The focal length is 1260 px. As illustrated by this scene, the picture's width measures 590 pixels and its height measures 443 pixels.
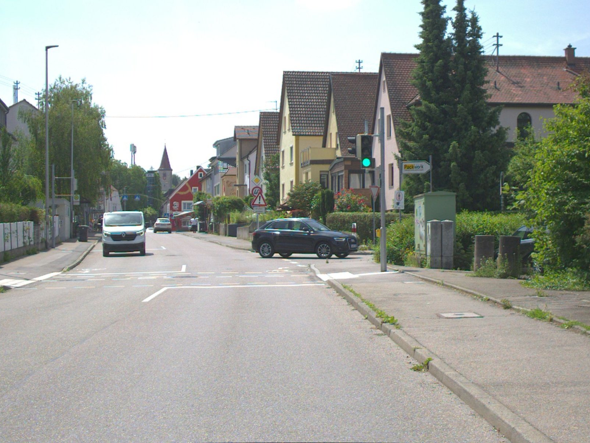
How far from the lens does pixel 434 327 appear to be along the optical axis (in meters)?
15.8

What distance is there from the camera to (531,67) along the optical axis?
244 ft

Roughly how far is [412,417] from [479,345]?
164 inches

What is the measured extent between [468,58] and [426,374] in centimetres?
4764

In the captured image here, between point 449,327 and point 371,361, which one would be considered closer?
point 371,361

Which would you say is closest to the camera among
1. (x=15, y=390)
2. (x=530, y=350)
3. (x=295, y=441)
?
(x=295, y=441)

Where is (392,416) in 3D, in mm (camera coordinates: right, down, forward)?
(720, 1437, 9376)

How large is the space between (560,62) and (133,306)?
5679cm

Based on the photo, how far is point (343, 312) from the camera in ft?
65.7

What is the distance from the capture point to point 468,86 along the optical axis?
58.4 metres

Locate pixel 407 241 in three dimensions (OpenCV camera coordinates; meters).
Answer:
(3.57, 0.64, 40.11)

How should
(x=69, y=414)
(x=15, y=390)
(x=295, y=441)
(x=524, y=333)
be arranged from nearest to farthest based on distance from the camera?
1. (x=295, y=441)
2. (x=69, y=414)
3. (x=15, y=390)
4. (x=524, y=333)

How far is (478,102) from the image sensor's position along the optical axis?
57.6 meters

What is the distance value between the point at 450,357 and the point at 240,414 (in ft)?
11.5

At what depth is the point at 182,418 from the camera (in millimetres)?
9436

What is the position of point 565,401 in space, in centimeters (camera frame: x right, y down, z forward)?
(201, 132, 936)

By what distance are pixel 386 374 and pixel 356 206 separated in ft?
180

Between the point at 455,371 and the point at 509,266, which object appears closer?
the point at 455,371

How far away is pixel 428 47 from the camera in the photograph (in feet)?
197

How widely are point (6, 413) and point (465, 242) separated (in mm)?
27506

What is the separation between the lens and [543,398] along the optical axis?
9505mm

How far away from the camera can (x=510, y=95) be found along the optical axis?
70.9m

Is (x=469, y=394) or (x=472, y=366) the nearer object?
(x=469, y=394)
